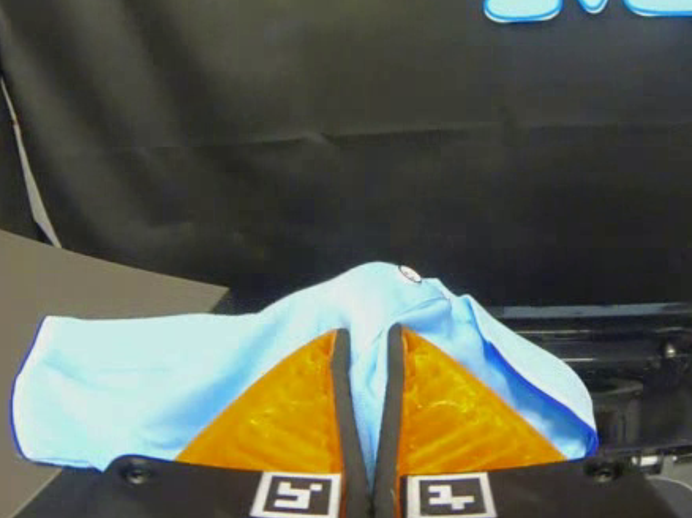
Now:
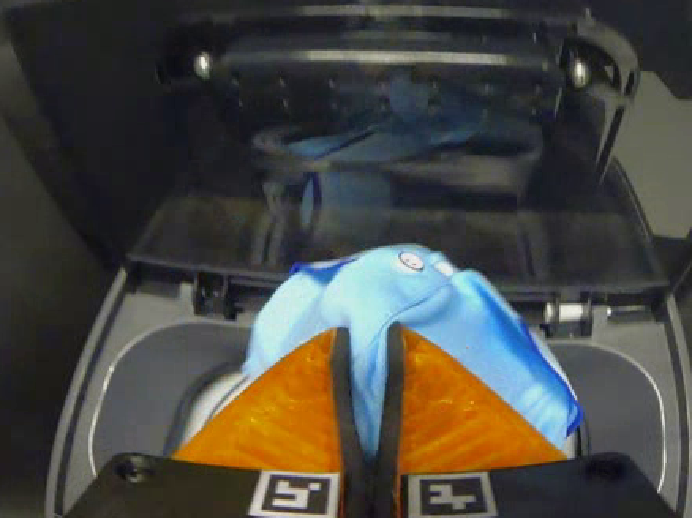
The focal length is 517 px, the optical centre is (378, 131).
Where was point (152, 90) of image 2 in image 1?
hidden
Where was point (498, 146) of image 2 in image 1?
[619, 396]
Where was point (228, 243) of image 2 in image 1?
hidden
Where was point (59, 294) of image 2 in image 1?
hidden
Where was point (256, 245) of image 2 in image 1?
hidden
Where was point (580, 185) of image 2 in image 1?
[665, 409]
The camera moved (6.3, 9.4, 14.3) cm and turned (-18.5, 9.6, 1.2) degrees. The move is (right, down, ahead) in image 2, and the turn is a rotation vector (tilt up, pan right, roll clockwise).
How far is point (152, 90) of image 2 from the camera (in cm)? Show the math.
Same point in image 1: hidden, so can't triangulate
Estimated depth ≈ 21.6 cm
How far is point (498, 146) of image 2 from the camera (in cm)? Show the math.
Same point in image 1: (619, 396)
Lens distortion: too large to triangulate
Estimated depth ≈ 21.3 cm
